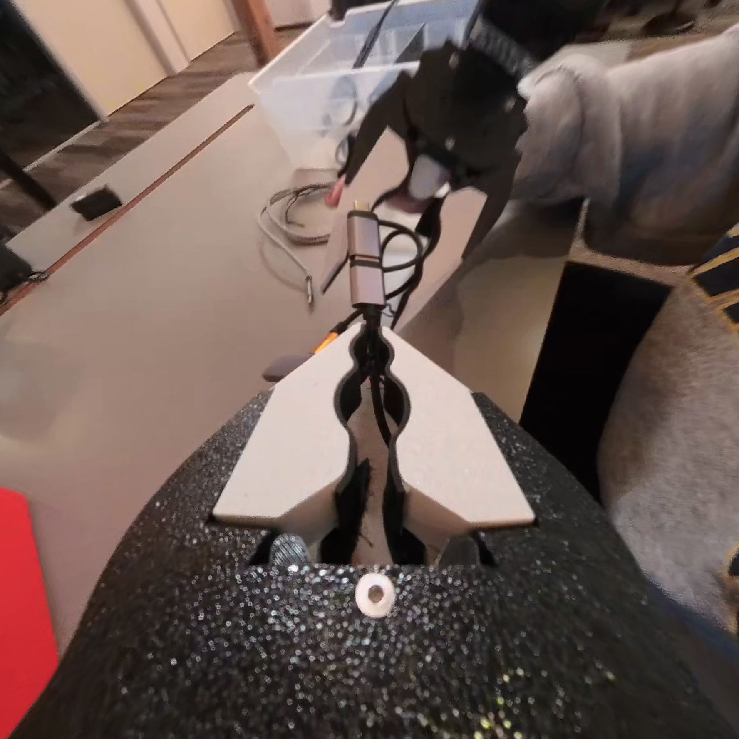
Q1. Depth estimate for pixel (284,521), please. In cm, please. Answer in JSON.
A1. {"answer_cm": 6.4}

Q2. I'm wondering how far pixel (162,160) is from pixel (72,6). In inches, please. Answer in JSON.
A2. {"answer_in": 160.2}

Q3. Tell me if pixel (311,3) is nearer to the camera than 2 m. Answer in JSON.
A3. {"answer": false}

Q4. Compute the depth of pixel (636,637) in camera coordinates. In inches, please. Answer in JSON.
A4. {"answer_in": 2.0}

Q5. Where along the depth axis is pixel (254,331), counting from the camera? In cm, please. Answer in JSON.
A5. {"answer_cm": 30.8}

